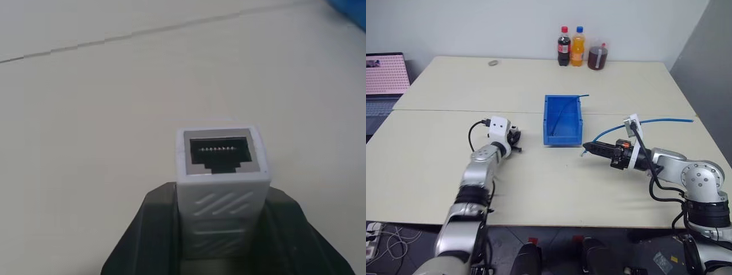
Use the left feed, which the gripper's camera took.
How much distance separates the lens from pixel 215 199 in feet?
0.234

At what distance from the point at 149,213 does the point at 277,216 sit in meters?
0.027

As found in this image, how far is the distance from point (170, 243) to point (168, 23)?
14.4 centimetres

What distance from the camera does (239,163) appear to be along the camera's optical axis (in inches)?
2.96

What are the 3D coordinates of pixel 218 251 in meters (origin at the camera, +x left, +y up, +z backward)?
(-0.009, -0.030, -0.085)

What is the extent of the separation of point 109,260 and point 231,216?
0.093 ft

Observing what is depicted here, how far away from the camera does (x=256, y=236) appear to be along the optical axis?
0.076 meters

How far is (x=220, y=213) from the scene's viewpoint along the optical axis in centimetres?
7.4

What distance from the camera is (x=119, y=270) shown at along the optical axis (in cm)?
6.0

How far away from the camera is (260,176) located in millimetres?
66

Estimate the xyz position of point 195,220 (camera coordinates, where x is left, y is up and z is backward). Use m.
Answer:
(-0.003, -0.019, -0.075)

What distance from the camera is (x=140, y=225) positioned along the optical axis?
6.9 centimetres

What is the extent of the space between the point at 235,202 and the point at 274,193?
0.036 feet

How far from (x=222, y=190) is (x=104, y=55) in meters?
0.114

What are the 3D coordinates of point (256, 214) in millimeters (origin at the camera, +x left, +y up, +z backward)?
(-16, -17, -73)

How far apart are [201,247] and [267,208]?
0.074 feet

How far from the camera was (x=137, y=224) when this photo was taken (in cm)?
7.0

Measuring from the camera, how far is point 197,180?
2.76 inches
